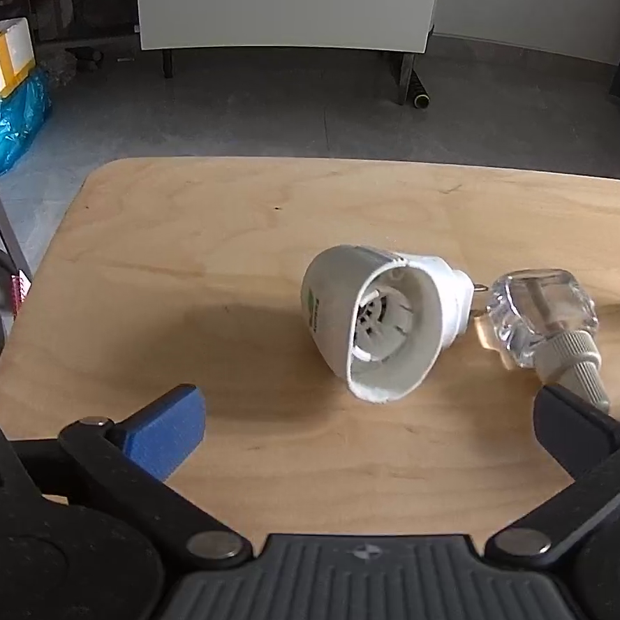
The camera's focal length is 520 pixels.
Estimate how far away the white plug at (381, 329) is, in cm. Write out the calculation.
Actual size ≈ 5.4 cm
Opposite edges: (371, 401), (392, 252)
Size in pixels = √((392 − 371)² + (401 − 252)²) = 150 px
Depth = focal length × actual size ÷ size in pixels = 520 × 5.4 ÷ 150 = 18.7 cm
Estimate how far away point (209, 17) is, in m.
0.91
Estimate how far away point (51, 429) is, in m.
0.17
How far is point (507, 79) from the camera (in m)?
1.42
